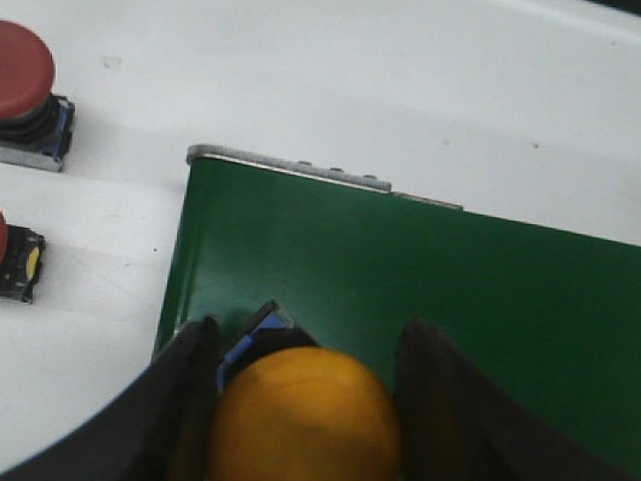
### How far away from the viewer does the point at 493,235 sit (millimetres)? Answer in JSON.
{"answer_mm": 246}

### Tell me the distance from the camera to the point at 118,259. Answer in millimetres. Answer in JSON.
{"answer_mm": 276}

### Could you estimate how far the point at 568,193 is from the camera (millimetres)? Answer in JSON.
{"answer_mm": 341}

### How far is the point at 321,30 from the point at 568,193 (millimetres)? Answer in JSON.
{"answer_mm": 166}

